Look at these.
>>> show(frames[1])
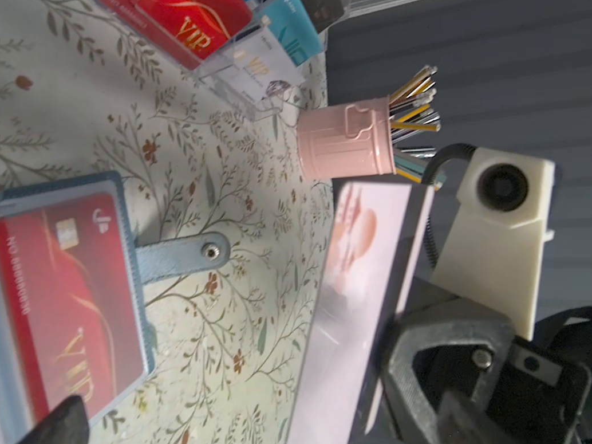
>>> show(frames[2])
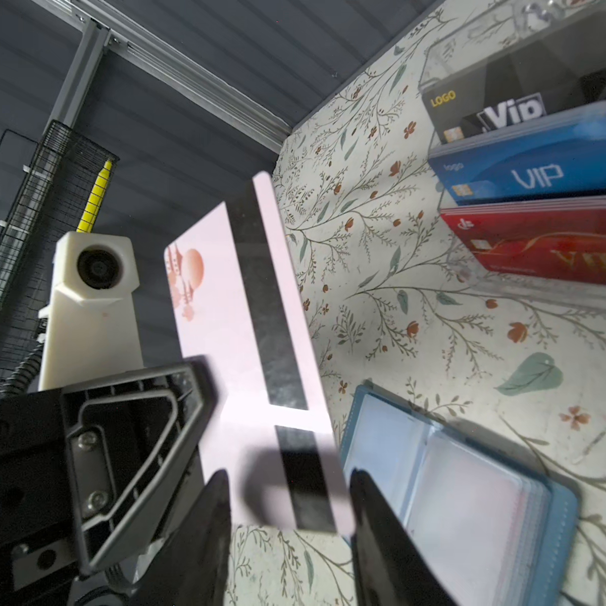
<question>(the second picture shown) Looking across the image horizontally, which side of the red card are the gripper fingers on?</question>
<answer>left</answer>
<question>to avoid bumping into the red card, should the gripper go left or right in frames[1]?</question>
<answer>right</answer>
